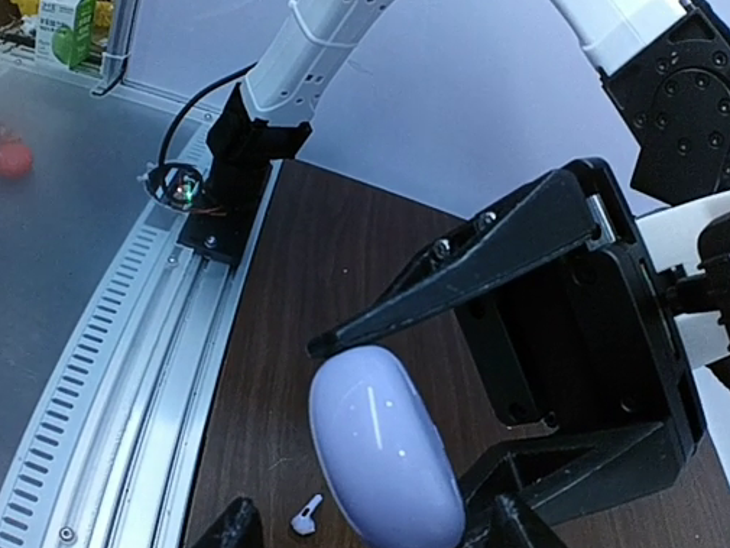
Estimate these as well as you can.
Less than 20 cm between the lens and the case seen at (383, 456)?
Yep.

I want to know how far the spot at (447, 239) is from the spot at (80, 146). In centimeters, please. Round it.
53

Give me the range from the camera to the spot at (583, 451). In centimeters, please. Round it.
12

